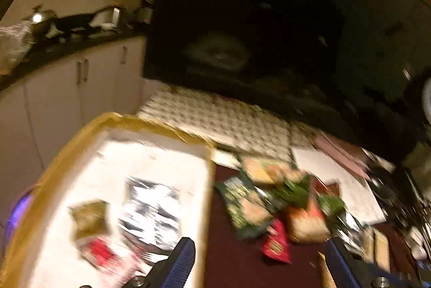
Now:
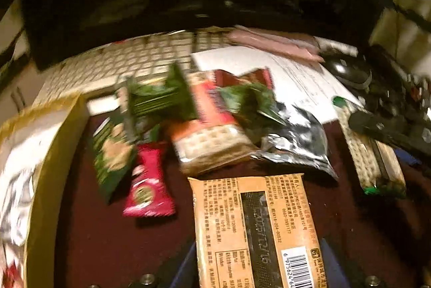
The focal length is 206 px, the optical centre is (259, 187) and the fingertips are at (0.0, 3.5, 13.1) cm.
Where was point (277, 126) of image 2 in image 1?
[341, 225]
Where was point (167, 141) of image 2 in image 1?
[282, 215]
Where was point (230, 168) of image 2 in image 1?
[317, 245]
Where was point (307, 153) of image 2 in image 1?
[356, 246]
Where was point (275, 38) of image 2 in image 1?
[343, 152]
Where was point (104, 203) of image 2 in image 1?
[237, 240]
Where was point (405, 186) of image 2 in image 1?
[390, 267]
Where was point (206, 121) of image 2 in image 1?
[309, 212]
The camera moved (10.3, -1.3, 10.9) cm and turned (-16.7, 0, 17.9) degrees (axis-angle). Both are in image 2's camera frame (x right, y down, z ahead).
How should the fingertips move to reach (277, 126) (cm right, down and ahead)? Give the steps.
Same point in image 1: (341, 225)
Lens distortion: too large to triangulate
Depth by eye ≈ 15.8 cm
Right of the camera = (x - centre x) · depth / focal length = (277 - 259) · 15.8 / 206 = 1.4 cm
Down from the camera = (y - centre y) · depth / focal length = (126 - 187) · 15.8 / 206 = -4.7 cm
From the fingertips = (right, down, depth) - fingertips = (1.4, -4.7, 15.8) - (0.0, 3.5, 13.1) = (1.4, -8.2, 2.7) cm
If I closed now, would that point be between the fingertips? no
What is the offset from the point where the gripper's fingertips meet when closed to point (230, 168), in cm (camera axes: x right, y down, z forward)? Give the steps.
Same point in image 1: (317, 245)
Lens distortion: small
Without the rotation = (317, 245) rotated by (16.7, 0, -17.9) degrees = (321, 165)
Disparity in x = 321 - 230 = 91 px
Pixels from centre = 321 - 259 = 62 px
Depth = (focal length · move right - pixels from centre · move ahead) / disparity = (206 · 10.3 - 62 · 10.9) / 91 = (2121.8 - 675.8) / 91 = 1446 / 91 = 15.9 cm
Right of the camera = (x - centre x) · depth / focal length = (230 - 259) · 15.9 / 206 = -2.2 cm
Down from the camera = (y - centre y) · depth / focal length = (168 - 187) · 15.9 / 206 = -1.5 cm
From the fingertips = (right, down, depth) - fingertips = (-2.2, -1.5, 15.9) - (0.0, 3.5, 13.1) = (-2.2, -5.0, 2.8) cm
If I closed now, would that point be between the fingertips? no
